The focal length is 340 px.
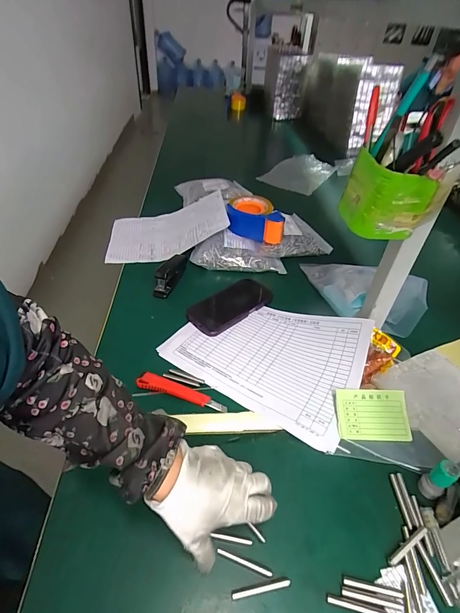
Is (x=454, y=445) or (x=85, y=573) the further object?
(x=454, y=445)

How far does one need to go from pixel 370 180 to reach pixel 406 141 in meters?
0.093

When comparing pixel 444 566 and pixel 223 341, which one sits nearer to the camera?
pixel 444 566

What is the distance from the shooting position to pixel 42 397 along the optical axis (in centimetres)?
30.3

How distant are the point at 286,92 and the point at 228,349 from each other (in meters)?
1.920

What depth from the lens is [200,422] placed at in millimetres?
473

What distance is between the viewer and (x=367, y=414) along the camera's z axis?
18.58 inches

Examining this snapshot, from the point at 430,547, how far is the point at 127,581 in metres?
0.322

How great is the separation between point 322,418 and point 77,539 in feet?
1.069

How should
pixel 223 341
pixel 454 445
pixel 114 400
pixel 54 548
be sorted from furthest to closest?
1. pixel 223 341
2. pixel 454 445
3. pixel 54 548
4. pixel 114 400

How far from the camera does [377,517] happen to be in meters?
0.392

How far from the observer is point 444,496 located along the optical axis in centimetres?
39.7

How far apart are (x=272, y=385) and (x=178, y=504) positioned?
0.244 m

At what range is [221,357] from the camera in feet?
1.859

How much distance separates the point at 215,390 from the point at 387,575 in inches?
11.28

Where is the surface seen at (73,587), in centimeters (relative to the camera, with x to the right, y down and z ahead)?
(-15.4, 27.8, 33.7)

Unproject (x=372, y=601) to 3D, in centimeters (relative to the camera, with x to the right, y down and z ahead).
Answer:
(13.9, 28.9, 33.4)

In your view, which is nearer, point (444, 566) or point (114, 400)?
point (114, 400)

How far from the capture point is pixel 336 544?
1.221 ft

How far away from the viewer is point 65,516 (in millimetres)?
379

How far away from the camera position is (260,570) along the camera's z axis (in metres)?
0.348

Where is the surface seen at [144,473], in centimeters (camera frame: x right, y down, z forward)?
(-7.5, 14.7, 29.9)

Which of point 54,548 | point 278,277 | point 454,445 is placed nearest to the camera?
point 54,548
